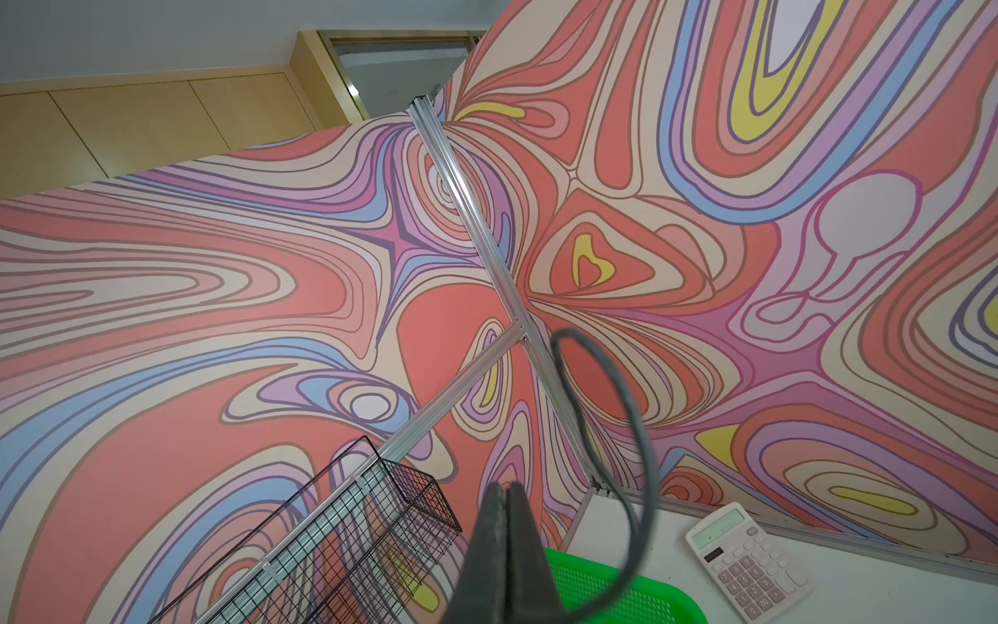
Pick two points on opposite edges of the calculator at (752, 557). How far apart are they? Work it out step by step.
Real span ≈ 12.1 cm
Edges: (718, 586), (774, 541)
Span in the image = √((774 − 718)² + (586 − 541)²) = 72 px
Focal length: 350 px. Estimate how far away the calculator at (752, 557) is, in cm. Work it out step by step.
Depth = focal length × real span / span in the image = 350 × 12.1 / 72 = 58.8 cm
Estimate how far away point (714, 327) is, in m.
0.57
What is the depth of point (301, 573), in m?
0.50
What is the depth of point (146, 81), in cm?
166.9
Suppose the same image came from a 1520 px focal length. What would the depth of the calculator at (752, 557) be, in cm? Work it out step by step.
Depth = focal length × real span / span in the image = 1520 × 12.1 / 72 = 255.4 cm
